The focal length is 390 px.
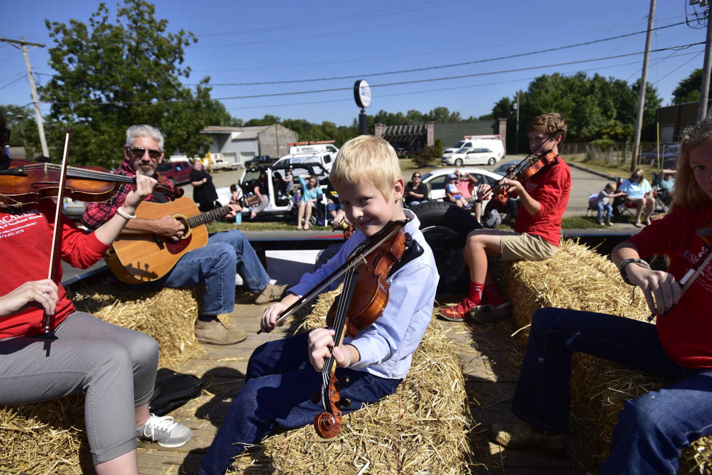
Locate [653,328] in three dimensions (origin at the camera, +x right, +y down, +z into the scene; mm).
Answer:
(1371, 416, 1810)

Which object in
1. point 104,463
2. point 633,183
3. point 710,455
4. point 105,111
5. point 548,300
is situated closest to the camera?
point 710,455

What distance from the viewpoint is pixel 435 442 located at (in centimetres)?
156

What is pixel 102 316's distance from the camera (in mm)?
2750

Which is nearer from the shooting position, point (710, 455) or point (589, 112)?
point (710, 455)

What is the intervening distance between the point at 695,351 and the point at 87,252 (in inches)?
115

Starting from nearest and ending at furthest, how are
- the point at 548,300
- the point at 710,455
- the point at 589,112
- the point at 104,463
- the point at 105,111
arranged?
the point at 710,455 < the point at 104,463 < the point at 548,300 < the point at 105,111 < the point at 589,112

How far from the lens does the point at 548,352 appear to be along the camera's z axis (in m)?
1.92

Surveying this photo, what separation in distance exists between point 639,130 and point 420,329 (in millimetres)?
21583

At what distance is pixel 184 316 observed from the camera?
3.18m

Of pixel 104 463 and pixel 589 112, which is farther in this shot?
pixel 589 112

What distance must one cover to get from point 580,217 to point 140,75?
16.9 metres

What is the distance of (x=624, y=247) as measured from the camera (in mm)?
1778

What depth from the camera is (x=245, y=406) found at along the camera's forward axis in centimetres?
156

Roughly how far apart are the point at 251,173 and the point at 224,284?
33.5 feet

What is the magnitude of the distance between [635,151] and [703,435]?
73.0ft

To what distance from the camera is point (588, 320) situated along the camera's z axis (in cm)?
189

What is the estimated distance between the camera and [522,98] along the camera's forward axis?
59.7m

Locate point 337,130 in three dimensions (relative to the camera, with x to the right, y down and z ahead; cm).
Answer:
(-315, -1831, 6589)

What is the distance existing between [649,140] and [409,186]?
40024mm

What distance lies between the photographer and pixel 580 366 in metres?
2.21

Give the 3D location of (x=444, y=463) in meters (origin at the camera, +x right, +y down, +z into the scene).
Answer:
(0.32, 0.83, 1.46)
